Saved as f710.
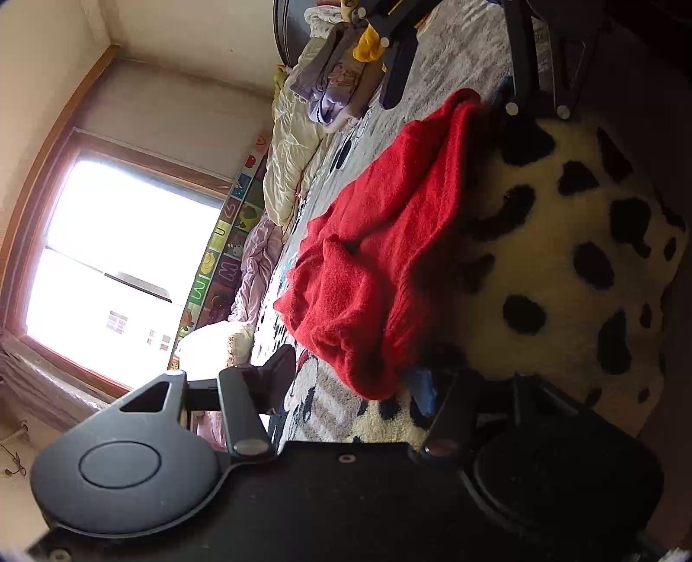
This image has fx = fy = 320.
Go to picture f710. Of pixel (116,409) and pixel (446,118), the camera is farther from pixel (446,118).
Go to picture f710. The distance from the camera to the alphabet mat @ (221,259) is 6.0ft.
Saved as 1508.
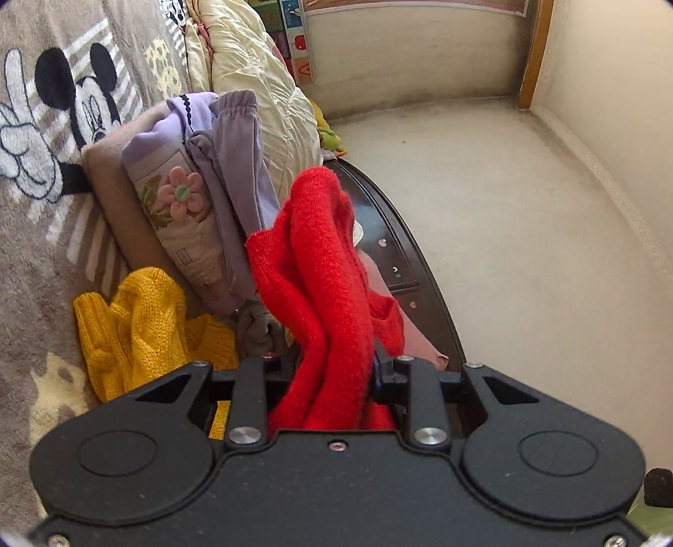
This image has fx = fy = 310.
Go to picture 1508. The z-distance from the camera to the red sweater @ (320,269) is 0.4ft.
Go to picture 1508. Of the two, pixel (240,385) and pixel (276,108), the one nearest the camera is pixel (240,385).
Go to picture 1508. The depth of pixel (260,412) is 0.2ft.
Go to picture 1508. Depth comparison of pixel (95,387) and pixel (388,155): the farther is pixel (388,155).
